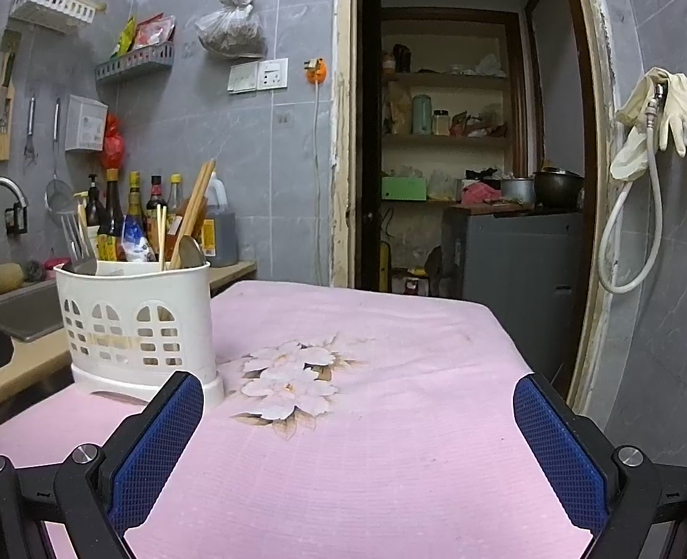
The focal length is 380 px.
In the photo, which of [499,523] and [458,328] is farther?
[458,328]

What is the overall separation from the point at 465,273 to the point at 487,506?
3.640 ft

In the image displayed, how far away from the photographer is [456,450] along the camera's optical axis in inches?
9.99

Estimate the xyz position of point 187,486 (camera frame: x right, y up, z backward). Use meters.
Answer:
(-0.106, -0.141, -0.210)

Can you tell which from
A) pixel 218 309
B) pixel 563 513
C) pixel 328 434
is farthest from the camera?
pixel 218 309

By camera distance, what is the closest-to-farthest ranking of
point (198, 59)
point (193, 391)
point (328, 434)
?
point (193, 391) → point (328, 434) → point (198, 59)

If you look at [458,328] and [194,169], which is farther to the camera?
[194,169]

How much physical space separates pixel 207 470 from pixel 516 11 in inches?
98.43

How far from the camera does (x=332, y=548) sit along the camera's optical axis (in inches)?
6.75

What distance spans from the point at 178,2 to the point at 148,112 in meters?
0.385

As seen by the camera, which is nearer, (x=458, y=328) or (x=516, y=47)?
(x=458, y=328)

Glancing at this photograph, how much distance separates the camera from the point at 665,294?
657 mm

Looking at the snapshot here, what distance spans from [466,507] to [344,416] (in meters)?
0.141

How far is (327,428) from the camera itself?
0.966 feet

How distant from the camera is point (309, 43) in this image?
839 millimetres

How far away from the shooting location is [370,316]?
1.830 feet

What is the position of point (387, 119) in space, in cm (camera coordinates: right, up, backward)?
(25.1, 92.4, -202.5)

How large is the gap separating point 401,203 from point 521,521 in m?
2.070

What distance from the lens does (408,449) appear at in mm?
263

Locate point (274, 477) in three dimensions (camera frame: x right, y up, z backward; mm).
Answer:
(-48, -137, -232)

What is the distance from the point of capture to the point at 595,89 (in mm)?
751

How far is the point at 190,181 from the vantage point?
981mm

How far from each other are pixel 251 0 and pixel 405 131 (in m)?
1.409
